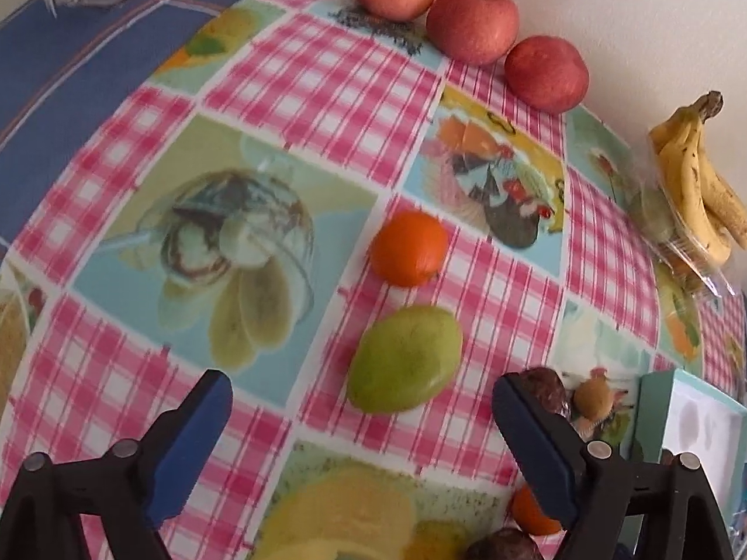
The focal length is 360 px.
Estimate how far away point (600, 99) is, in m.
0.29
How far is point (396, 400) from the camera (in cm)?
12.7
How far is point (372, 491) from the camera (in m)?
0.14
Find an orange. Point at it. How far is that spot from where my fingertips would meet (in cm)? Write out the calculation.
Where the fingertips would meet: at (359, 366), depth ~ 13.1 cm
Orange: at (410, 248), depth ~ 14.4 cm
Ahead = object depth - fingertip depth = 14.4 - 13.1 = 1.3 cm
Right of the fingertips ~ 2.1 cm
Down from the fingertips ~ -4.5 cm
Straight-line distance = sqrt(ahead**2 + right**2 + down**2) = sqrt(1.3**2 + 2.1**2 + (-4.5)**2) = 5.1 cm
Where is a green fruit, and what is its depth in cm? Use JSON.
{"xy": [407, 358], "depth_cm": 12.7}
